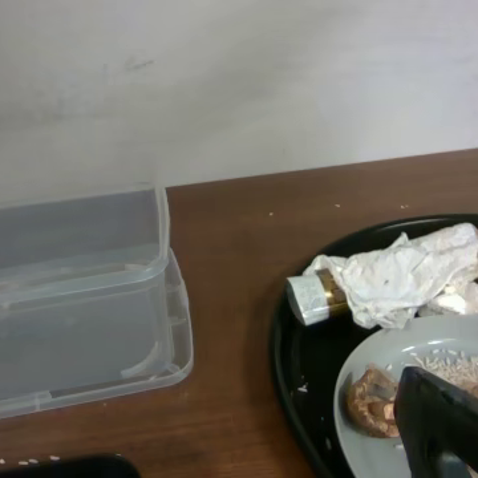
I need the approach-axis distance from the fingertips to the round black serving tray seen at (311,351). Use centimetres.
18.3
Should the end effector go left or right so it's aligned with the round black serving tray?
right
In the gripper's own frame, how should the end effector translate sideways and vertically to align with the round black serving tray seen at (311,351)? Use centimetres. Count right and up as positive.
[9.1, -14.4]
